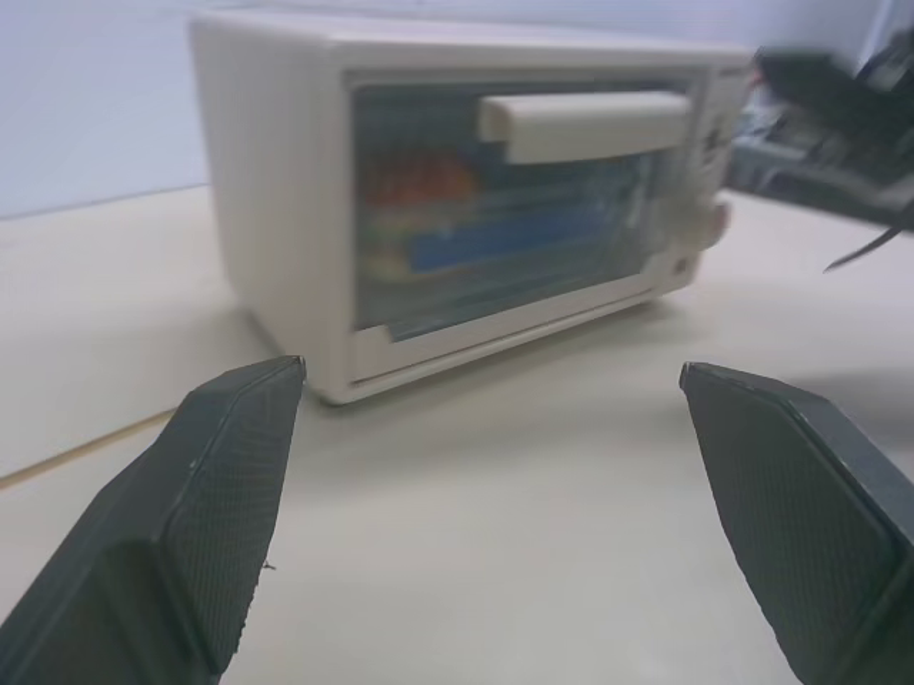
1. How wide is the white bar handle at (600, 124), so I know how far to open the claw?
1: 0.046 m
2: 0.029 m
2
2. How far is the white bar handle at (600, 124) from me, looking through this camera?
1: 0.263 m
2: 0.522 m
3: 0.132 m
1
